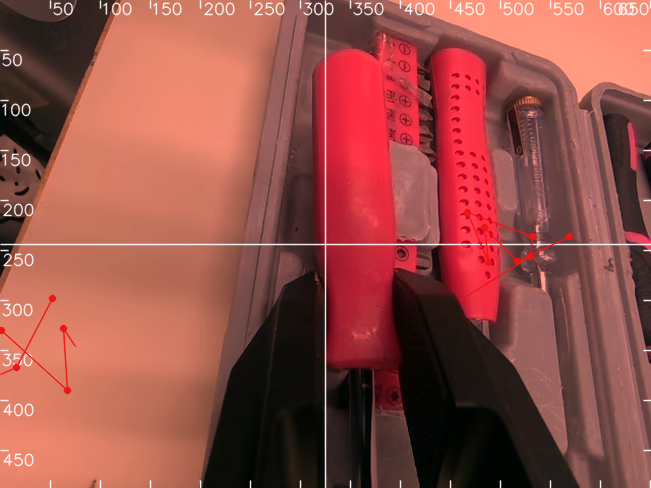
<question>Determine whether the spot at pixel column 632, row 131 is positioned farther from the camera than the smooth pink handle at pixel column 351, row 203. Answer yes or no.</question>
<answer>yes</answer>
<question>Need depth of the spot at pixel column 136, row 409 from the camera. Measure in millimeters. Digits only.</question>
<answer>101</answer>
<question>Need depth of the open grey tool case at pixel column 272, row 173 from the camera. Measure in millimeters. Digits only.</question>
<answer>106</answer>
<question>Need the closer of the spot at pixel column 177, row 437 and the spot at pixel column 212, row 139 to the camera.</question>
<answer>spot at pixel column 177, row 437</answer>
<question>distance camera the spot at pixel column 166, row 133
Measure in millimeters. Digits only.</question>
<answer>126</answer>
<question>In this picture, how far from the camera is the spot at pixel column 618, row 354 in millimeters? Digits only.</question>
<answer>120</answer>
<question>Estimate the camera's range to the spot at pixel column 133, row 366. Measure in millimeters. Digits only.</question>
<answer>103</answer>
